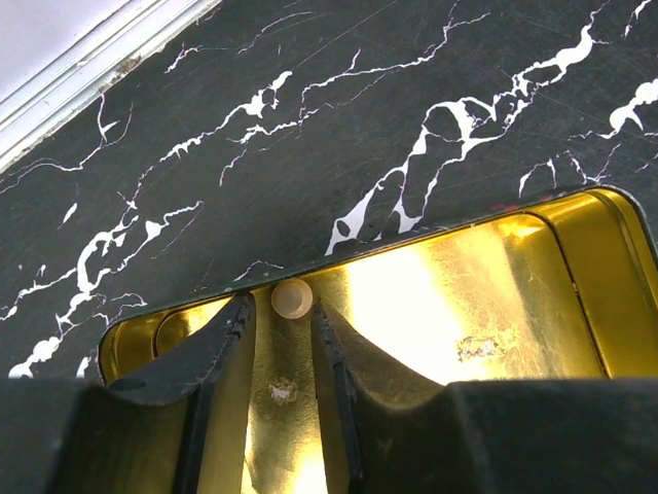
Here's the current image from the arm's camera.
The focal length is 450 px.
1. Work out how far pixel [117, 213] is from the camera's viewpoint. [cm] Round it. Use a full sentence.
Along the camera's viewing axis, pixel [117, 213] is 19 cm out.
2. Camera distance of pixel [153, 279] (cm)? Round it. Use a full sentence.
Relative to the camera, pixel [153, 279] sits at a depth of 19 cm.
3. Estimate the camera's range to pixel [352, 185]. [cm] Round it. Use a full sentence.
The camera's distance to pixel [352, 185] comes out to 19 cm.
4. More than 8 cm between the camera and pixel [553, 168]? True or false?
true
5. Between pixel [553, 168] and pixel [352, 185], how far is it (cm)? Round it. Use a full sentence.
The distance from pixel [352, 185] to pixel [553, 168] is 8 cm.
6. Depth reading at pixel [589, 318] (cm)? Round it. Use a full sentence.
The distance between the lens and pixel [589, 318] is 18 cm.
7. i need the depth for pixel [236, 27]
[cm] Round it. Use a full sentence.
The camera is separated from pixel [236, 27] by 20 cm.
